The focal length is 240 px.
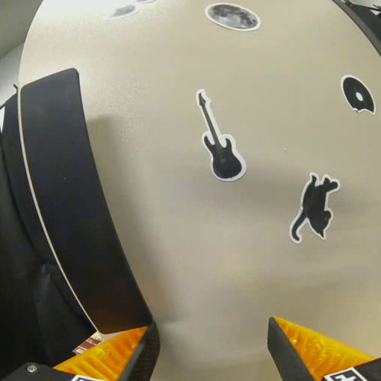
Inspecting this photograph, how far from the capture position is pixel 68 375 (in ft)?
0.20

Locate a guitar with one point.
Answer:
[219,138]

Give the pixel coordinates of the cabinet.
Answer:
(235,258)

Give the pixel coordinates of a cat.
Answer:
(314,206)

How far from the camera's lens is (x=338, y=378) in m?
0.05

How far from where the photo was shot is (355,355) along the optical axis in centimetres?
6.9

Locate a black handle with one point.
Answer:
[74, 205]

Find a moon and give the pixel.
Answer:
(232, 16)

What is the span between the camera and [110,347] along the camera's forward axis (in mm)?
99

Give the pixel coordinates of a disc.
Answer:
(358,94)

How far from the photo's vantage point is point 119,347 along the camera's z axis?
100mm
